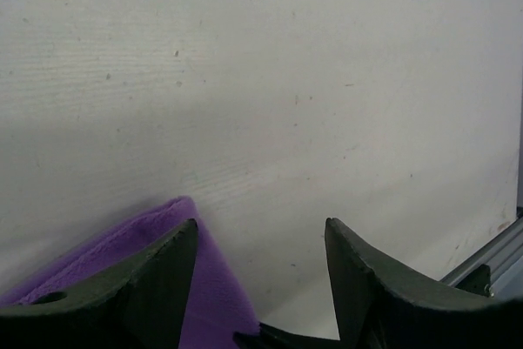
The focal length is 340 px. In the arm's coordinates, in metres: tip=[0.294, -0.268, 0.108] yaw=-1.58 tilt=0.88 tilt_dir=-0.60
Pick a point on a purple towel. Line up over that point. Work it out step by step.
Purple towel: at (219, 311)
Where the gripper would land: (184, 183)
Offset right in the image: about 0.007 m
Offset up in the image: about -0.078 m
Image right, in the arm's axes = (cos(yaw), sin(yaw)) = (cos(-1.58), sin(-1.58)) = (-0.009, -1.000)
Image up, in the arm's axes = (-sin(yaw), cos(yaw)) = (1.000, -0.009)
Move = offset right * image right + offset up * image up = 0.007 * (-0.009, -1.000) + (-0.078) * (1.000, -0.009) = (-0.078, -0.006) m
Goal = tip + move = (0.294, -0.268) + (-0.078, -0.006) = (0.216, -0.274) m
Length of the move = sqrt((-0.078)^2 + (-0.006)^2) = 0.078 m
Lined up before the move (within 0.02 m)? 0.078 >= 0.02, so no
